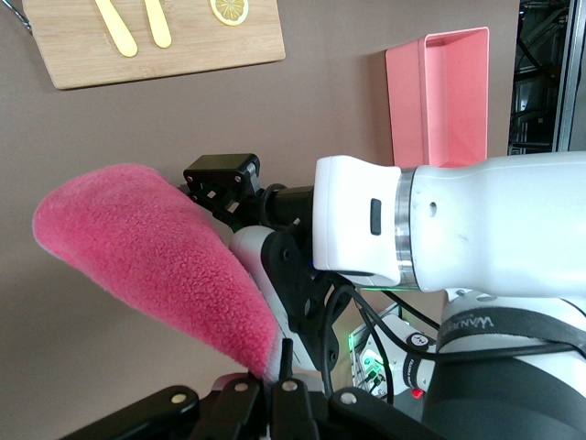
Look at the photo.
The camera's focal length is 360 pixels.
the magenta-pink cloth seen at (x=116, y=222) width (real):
5.4 centimetres
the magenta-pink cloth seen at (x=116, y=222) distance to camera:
15.7 centimetres
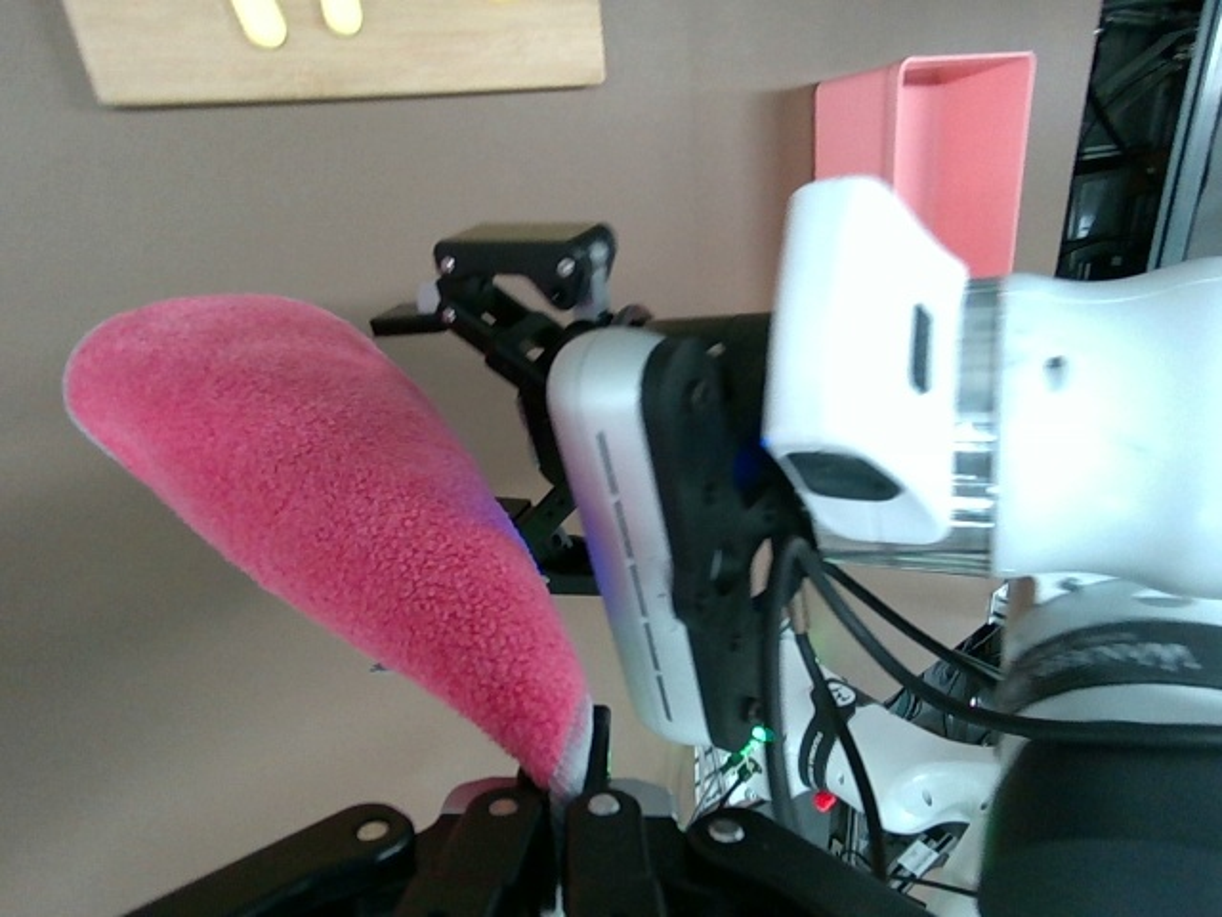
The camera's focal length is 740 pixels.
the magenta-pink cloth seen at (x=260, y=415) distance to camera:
14.9 centimetres
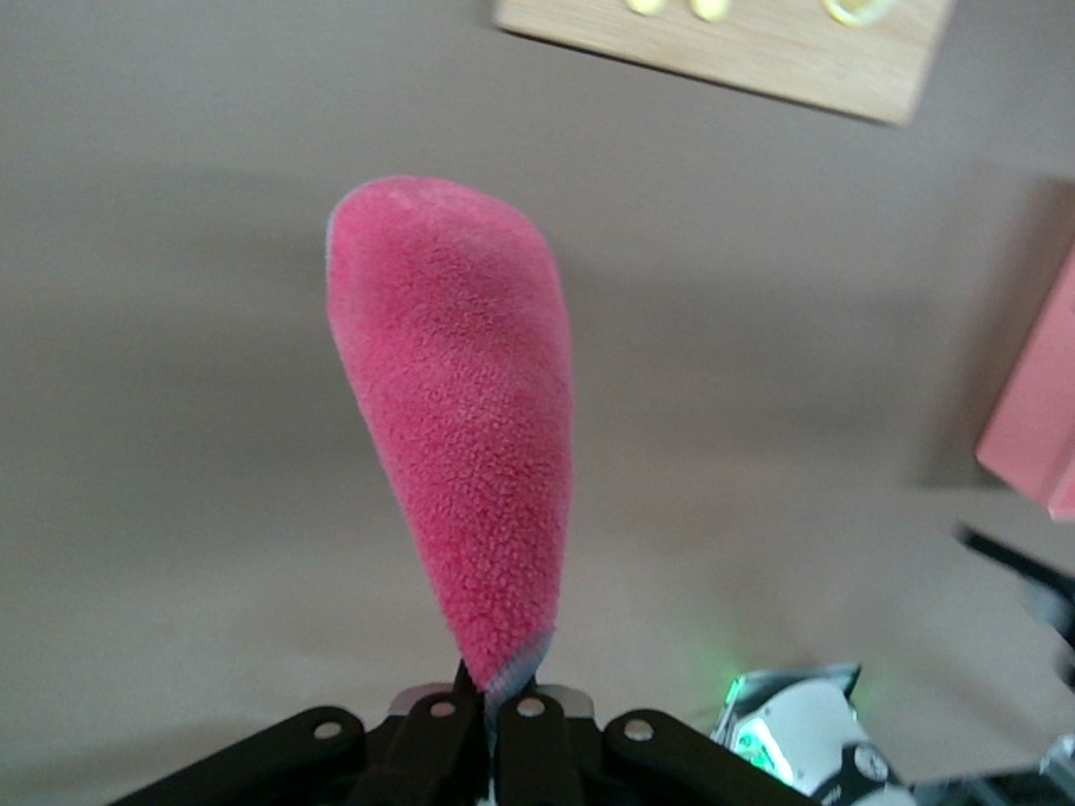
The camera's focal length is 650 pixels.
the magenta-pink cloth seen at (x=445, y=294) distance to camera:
17.1 centimetres
